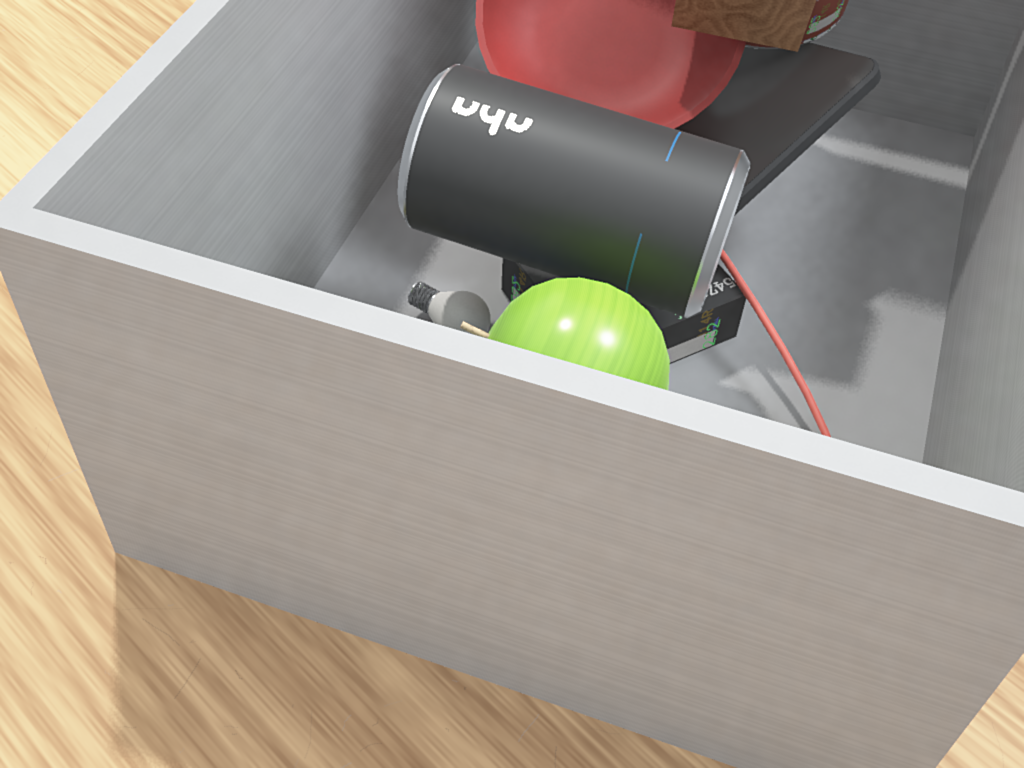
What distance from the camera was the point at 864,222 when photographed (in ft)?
1.946

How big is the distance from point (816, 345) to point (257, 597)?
27.0cm

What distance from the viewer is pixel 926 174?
24.39 inches

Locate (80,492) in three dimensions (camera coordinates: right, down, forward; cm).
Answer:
(-17.3, 4.3, 47.5)

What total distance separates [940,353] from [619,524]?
0.879 feet

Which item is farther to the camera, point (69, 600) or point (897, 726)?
point (69, 600)

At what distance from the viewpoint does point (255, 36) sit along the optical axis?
1.406 ft

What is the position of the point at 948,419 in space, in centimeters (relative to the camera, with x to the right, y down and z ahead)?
(17.1, 1.4, 46.4)

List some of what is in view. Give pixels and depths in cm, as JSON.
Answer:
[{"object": "bulb", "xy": [451, 307], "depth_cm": 51.3}]

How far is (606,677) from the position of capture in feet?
1.299

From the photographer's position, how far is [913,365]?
0.532 meters

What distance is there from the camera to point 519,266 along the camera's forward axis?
52.4cm

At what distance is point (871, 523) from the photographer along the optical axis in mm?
292

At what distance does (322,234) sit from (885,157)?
0.301m

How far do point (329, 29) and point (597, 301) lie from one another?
0.182m

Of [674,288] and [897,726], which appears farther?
[674,288]

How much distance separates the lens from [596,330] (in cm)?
38.7

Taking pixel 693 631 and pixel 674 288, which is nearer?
pixel 693 631
